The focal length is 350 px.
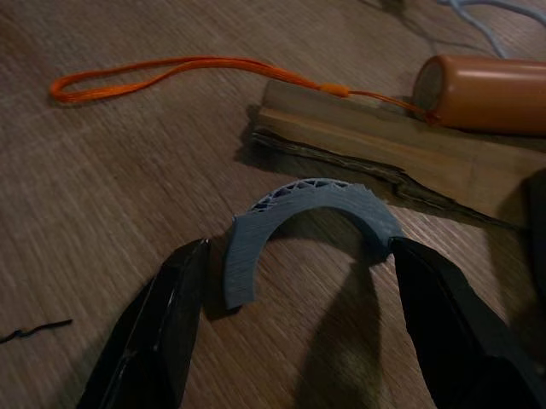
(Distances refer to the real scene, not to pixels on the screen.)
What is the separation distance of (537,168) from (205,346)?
0.14 meters

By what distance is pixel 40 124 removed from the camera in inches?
4.77

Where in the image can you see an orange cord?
(171, 72)

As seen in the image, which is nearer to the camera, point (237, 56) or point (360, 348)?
point (360, 348)

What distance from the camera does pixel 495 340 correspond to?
0.06 meters

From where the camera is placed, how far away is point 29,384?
0.276ft

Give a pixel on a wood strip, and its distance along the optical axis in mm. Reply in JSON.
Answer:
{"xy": [384, 153], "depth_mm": 126}

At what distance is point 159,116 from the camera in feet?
0.42

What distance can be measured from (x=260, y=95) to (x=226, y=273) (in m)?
0.08

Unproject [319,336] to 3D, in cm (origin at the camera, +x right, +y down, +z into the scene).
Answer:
(1.4, 4.0, 10.1)

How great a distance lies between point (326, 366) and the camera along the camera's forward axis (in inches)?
3.83

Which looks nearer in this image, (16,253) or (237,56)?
(16,253)

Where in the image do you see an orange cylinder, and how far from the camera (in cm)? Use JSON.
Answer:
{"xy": [482, 95], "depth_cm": 13.4}

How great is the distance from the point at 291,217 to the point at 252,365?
47 mm

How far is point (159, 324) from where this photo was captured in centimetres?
6.8

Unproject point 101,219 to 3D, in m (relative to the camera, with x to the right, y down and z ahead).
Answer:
(-0.054, 0.006, 0.108)

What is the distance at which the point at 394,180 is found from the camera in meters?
0.13

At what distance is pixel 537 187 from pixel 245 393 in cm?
12.2

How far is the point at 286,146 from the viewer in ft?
0.40
